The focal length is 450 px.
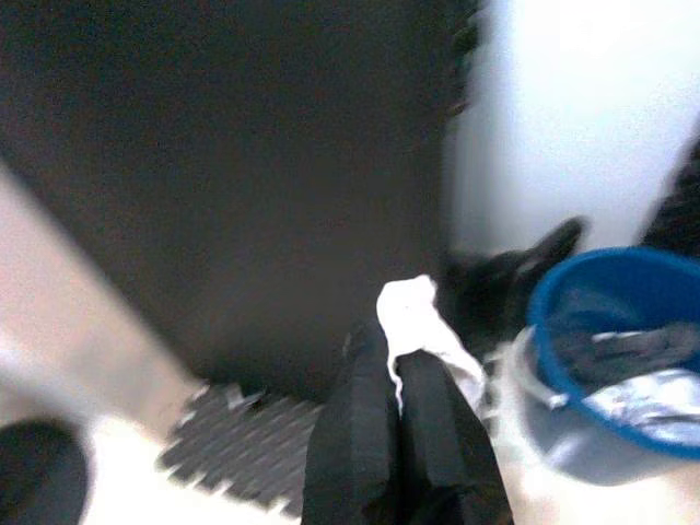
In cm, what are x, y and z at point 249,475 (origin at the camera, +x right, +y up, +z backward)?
(-17.8, -36.9, -77.0)

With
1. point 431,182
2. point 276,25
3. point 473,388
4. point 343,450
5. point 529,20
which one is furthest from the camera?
point 529,20

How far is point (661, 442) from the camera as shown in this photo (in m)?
0.515

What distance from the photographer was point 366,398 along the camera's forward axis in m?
0.074

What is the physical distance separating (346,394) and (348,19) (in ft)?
0.872

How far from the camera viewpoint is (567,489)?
71.9cm

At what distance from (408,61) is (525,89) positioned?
1.545 ft

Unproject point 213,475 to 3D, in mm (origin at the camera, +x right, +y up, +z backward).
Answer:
(-243, -374, -780)

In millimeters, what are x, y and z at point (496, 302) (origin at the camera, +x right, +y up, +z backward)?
(271, -78, -849)

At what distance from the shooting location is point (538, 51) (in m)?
0.629

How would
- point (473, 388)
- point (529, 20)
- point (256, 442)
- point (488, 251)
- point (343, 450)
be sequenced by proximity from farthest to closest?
1. point (488, 251)
2. point (256, 442)
3. point (529, 20)
4. point (473, 388)
5. point (343, 450)

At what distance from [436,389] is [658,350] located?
703 mm

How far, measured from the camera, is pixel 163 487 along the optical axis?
2.635 ft

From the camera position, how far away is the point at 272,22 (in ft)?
0.950

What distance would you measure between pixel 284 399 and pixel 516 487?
426mm

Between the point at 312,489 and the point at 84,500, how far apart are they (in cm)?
95.4

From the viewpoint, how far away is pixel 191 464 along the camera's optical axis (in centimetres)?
79.9

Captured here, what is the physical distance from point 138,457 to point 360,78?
83.5cm

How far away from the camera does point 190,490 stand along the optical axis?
79.3 cm

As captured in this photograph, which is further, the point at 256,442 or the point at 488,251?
the point at 488,251

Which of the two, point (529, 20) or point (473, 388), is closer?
point (473, 388)

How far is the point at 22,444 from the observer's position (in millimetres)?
868
